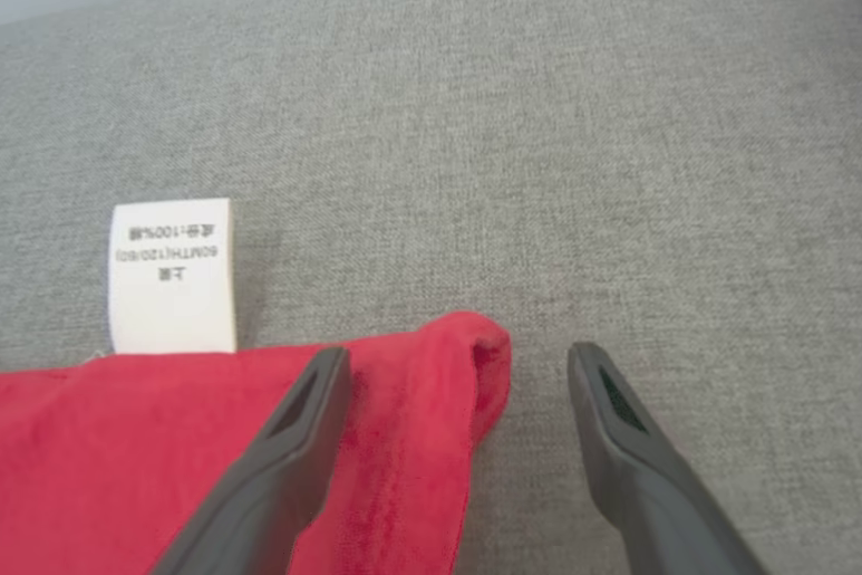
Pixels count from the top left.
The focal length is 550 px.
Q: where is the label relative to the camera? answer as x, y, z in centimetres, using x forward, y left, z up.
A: (11.7, 6.6, 1.6)
